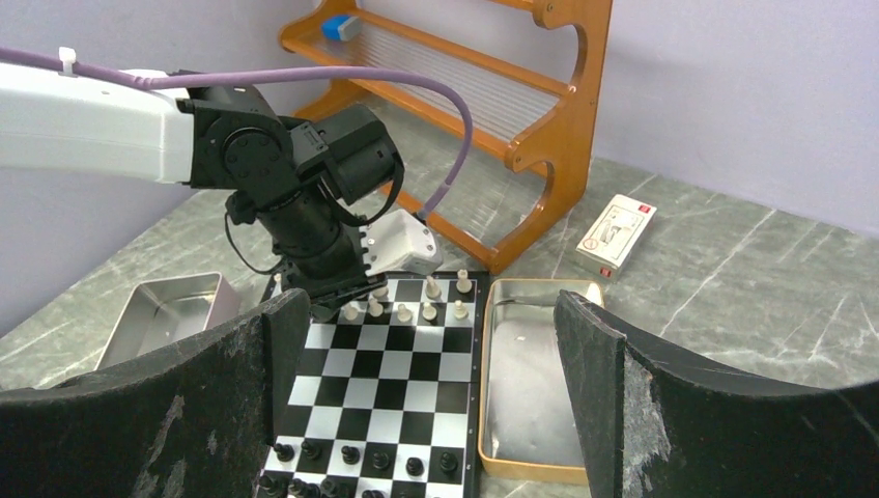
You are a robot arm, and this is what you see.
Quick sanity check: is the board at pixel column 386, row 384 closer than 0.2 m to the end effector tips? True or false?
false
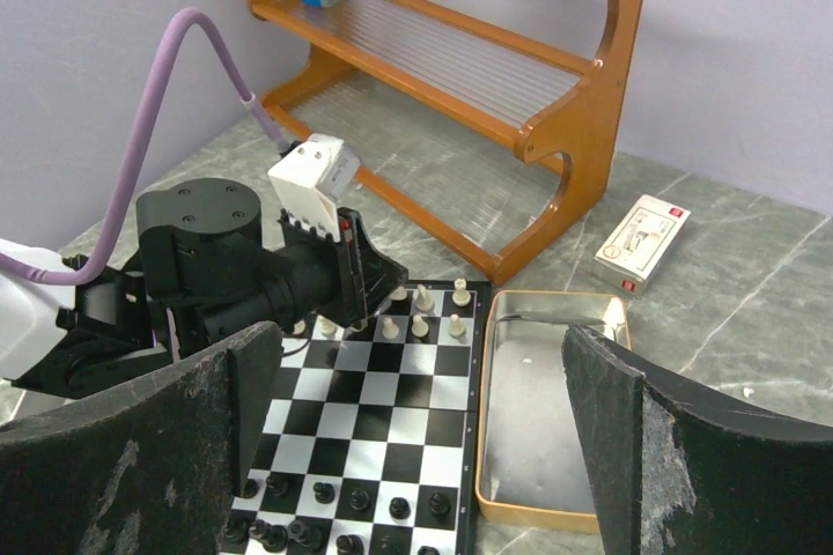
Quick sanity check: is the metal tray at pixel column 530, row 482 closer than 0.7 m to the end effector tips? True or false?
true
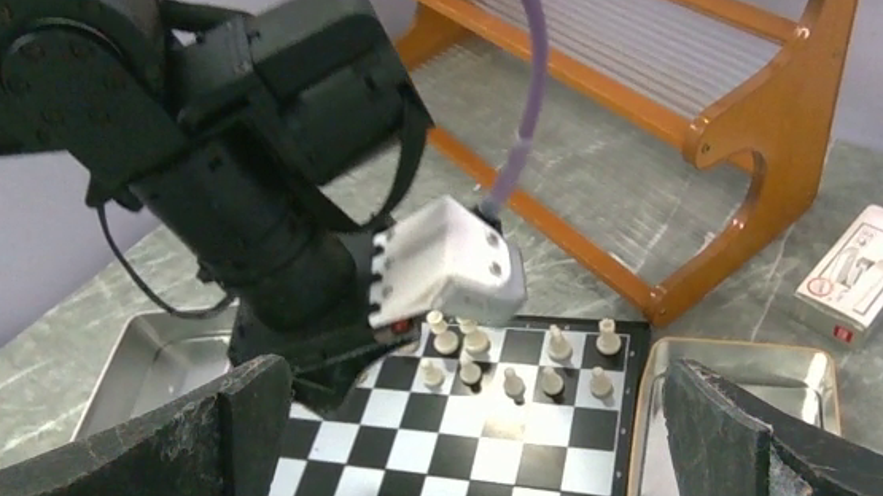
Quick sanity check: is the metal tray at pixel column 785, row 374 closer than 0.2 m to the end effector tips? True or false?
false
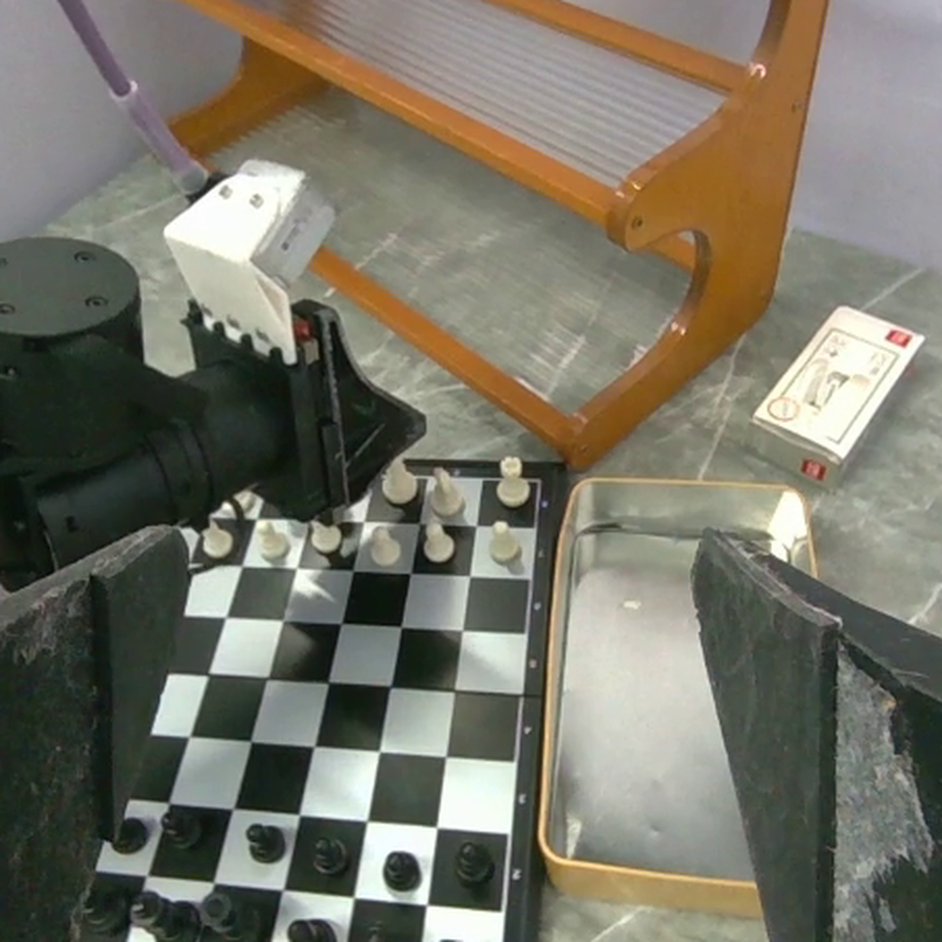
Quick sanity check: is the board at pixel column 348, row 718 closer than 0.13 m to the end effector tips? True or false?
false
